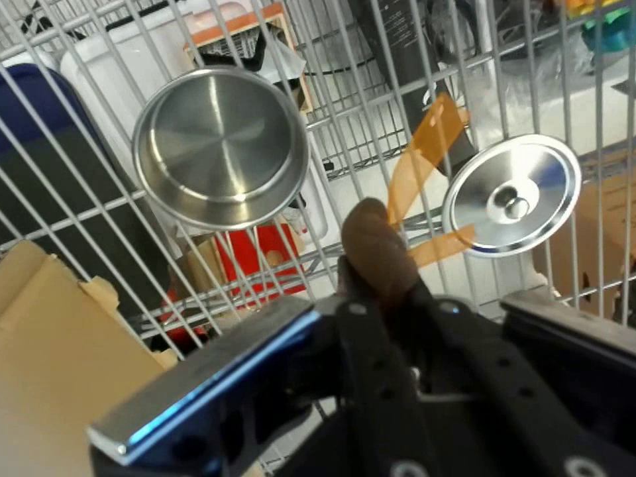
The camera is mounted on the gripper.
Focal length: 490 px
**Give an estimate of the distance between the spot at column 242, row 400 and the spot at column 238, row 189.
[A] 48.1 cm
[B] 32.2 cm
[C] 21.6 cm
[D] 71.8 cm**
[C] 21.6 cm

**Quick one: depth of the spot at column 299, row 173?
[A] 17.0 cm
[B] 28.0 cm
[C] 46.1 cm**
[B] 28.0 cm

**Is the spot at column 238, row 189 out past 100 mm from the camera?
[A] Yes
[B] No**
[A] Yes

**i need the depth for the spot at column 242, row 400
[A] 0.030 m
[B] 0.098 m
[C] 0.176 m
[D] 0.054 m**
[B] 0.098 m

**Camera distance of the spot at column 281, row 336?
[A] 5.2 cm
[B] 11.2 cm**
[B] 11.2 cm

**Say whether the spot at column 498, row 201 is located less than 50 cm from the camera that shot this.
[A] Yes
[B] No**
[A] Yes

